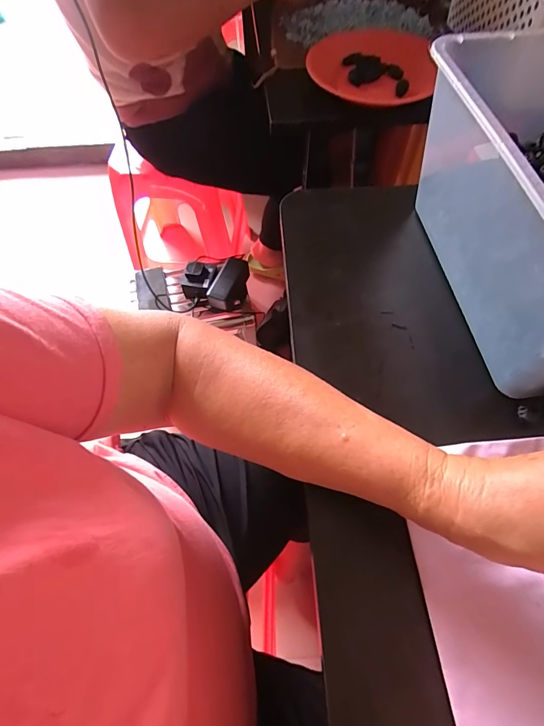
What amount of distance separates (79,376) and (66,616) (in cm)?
11.8

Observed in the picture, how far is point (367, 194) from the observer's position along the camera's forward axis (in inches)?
17.54

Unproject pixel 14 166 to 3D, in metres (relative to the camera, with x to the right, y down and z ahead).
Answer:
(-1.131, -0.859, 1.638)

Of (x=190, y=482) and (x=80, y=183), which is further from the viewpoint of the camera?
(x=80, y=183)

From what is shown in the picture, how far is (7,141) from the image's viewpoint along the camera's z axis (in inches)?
62.55

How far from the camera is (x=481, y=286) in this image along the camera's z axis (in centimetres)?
30.0

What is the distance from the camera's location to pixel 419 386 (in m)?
0.313

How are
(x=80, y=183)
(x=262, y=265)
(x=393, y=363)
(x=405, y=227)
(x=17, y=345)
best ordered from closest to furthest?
(x=17, y=345)
(x=393, y=363)
(x=405, y=227)
(x=262, y=265)
(x=80, y=183)

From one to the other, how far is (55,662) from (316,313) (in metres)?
0.295

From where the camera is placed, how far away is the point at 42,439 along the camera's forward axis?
0.194m

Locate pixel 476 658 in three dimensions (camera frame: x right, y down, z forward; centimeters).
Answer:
(12.4, 17.9, 22.6)

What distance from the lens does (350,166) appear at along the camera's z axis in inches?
26.69

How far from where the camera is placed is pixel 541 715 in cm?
21.5

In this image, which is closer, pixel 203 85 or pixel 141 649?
pixel 141 649

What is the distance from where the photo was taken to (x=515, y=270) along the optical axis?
260 millimetres

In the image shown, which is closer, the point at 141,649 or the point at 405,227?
the point at 141,649

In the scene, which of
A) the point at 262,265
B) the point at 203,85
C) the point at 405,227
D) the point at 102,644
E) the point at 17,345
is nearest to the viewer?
the point at 102,644

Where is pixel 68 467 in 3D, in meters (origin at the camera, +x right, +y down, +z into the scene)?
(-0.108, 0.055, 0.199)

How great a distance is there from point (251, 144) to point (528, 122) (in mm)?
699

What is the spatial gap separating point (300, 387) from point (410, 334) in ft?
0.476

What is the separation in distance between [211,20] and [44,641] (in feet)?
2.810

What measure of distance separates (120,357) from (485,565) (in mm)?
279

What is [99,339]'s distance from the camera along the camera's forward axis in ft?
0.770
